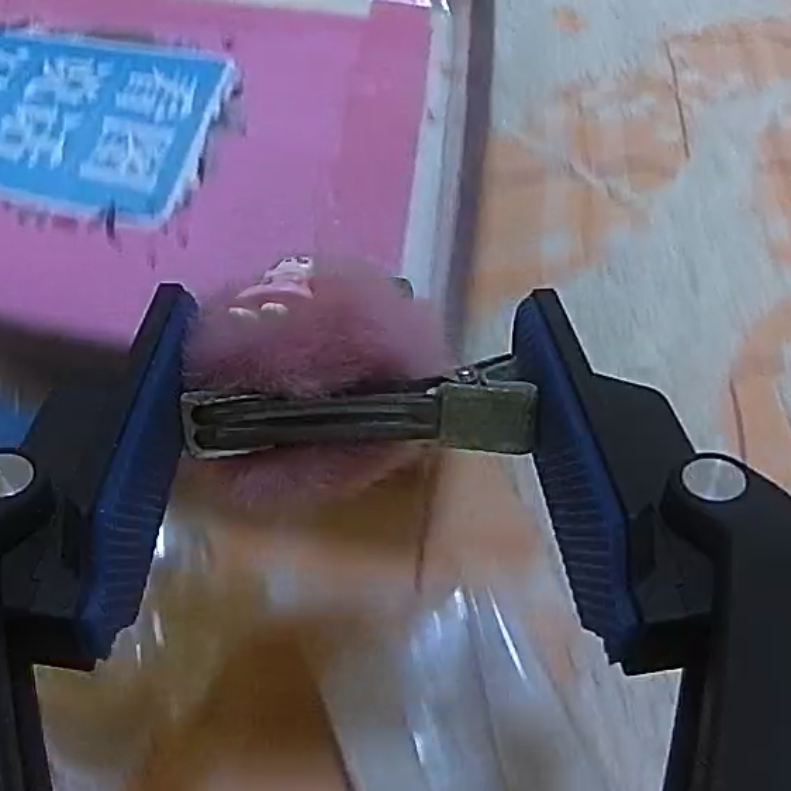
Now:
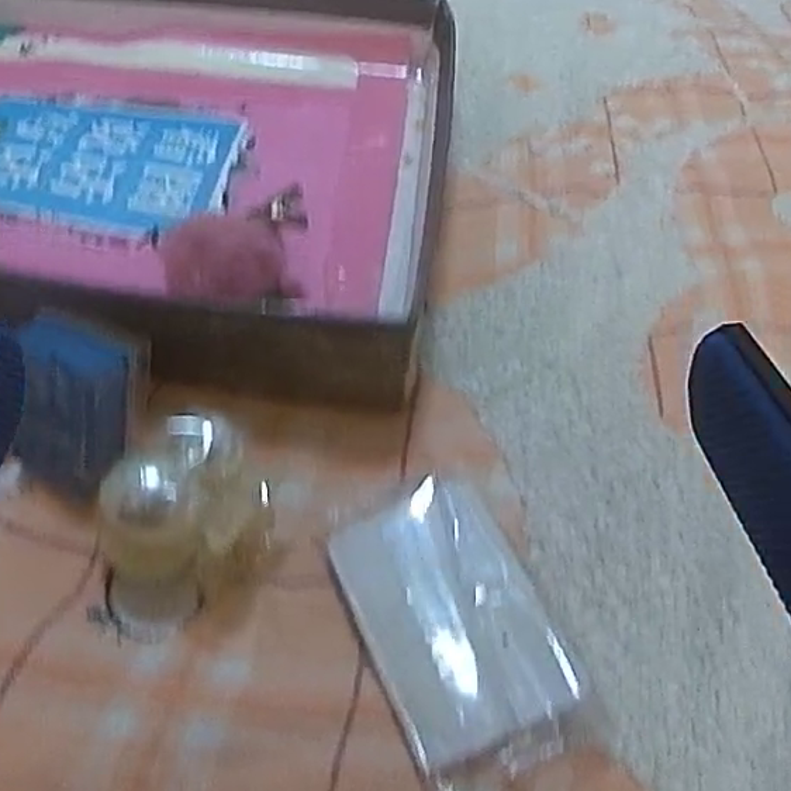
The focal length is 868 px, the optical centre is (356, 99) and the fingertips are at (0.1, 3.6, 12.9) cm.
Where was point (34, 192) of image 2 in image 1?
out of view
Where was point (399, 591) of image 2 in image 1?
[408, 747]
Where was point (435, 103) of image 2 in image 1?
[467, 45]
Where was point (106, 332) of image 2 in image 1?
[16, 391]
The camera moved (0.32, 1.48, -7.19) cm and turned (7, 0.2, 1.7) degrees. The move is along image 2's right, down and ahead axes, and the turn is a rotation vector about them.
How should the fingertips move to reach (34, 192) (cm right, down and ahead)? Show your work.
Match in image 1: out of view, so can't triangulate
Depth ≈ 32.1 cm
Right of the camera ≈ -12.6 cm
Down from the camera ≈ 3.6 cm
Offset = (right, down, depth) − fingertips = (-12.6, 3.6, 32.1) − (0.1, 3.6, 12.9) = (-12.7, 0.0, 19.2) cm
Between the fingers? no
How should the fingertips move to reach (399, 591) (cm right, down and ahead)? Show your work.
Match in image 1: (408, 747)
Lens distortion: too large to triangulate
Depth ≈ 17.8 cm
Right of the camera ≈ 1.0 cm
Down from the camera ≈ 11.5 cm
Offset = (right, down, depth) − fingertips = (1.0, 11.5, 17.8) − (0.1, 3.6, 12.9) = (0.9, 7.9, 4.9) cm
Between the fingers? no
